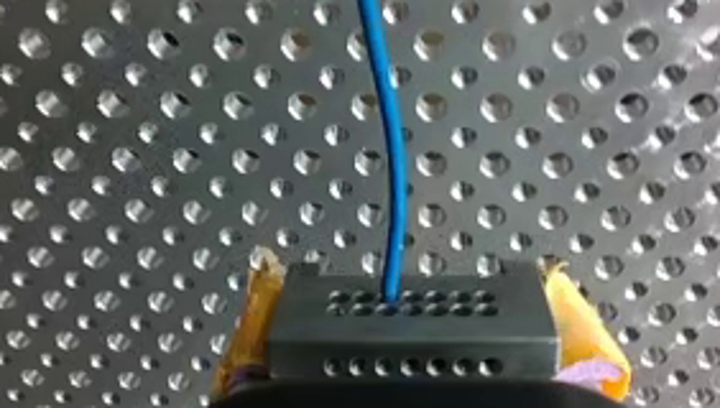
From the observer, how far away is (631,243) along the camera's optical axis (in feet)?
0.83

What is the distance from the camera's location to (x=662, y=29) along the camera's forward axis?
0.21 m

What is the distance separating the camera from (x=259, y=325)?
12.8 centimetres

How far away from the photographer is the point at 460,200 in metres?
0.25

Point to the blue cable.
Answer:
(386,98)

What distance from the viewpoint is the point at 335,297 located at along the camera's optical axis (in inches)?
5.02

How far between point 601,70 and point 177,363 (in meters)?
0.19

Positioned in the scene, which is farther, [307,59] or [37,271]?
[37,271]

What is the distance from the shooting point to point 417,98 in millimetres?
234

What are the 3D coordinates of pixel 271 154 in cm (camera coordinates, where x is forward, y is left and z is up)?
(25.0, 2.8, 1.6)

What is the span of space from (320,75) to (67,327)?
148 mm

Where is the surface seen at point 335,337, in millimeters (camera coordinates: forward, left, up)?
(115, 4, -20)

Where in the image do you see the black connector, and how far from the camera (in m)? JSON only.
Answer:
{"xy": [417, 358], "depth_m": 0.114}

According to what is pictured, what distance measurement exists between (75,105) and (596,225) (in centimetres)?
17.3

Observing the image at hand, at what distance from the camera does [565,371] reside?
12.0cm

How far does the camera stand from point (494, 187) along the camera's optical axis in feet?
0.81

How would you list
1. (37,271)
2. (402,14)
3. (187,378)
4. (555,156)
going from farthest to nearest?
(187,378) → (37,271) → (555,156) → (402,14)

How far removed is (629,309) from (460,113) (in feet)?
0.32

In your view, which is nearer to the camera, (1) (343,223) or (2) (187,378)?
(1) (343,223)
